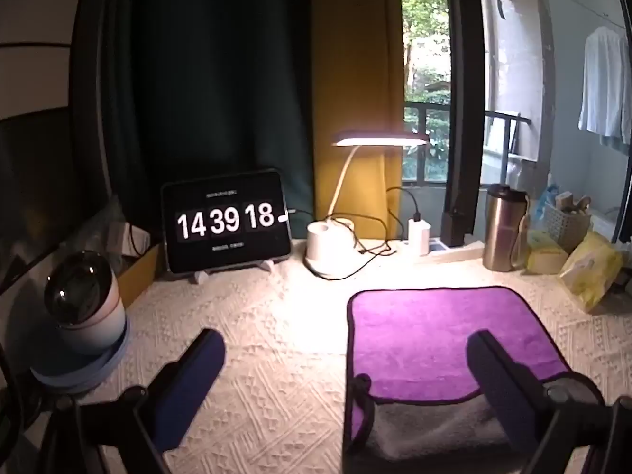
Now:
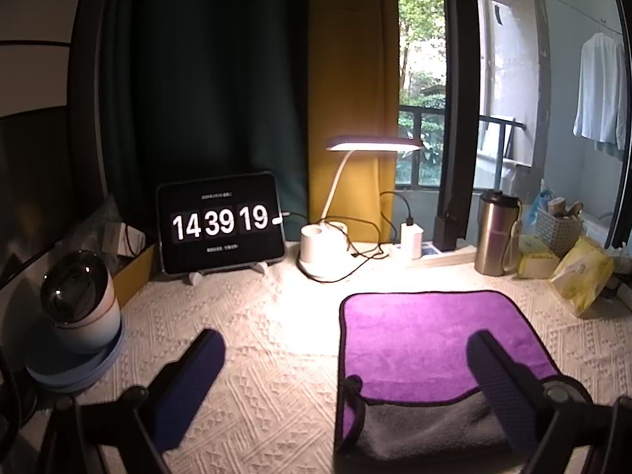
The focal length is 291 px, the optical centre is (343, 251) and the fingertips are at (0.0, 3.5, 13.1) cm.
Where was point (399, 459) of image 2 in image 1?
[409, 459]
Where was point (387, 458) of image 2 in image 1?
[397, 458]
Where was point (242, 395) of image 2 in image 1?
[249, 395]
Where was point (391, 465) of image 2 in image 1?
[401, 465]
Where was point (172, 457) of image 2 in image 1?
[178, 458]
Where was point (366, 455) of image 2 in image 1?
[375, 456]
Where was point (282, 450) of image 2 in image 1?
[290, 451]
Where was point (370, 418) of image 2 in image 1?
[379, 417]
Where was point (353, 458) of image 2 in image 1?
[362, 459]
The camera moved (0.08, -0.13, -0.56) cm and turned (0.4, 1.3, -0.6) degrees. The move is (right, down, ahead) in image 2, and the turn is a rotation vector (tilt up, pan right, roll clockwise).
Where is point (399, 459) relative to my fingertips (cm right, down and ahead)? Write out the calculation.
Same point in image 1: (409, 459)
Lens distortion: too large to triangulate
Estimated depth ≈ 20.4 cm
Right of the camera ≈ 4.9 cm
Down from the camera ≈ 18.3 cm
Offset = (right, down, depth) − fingertips = (4.9, 18.3, 20.4) − (0.0, 3.5, 13.1) = (4.9, 14.8, 7.3) cm
Between the fingers? no
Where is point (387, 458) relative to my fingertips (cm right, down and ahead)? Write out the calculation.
Same point in image 1: (397, 458)
Lens distortion: too large to triangulate
Estimated depth ≈ 20.5 cm
Right of the camera ≈ 3.8 cm
Down from the camera ≈ 18.0 cm
Offset = (right, down, depth) − fingertips = (3.8, 18.0, 20.5) − (0.0, 3.5, 13.1) = (3.8, 14.5, 7.4) cm
Between the fingers? no
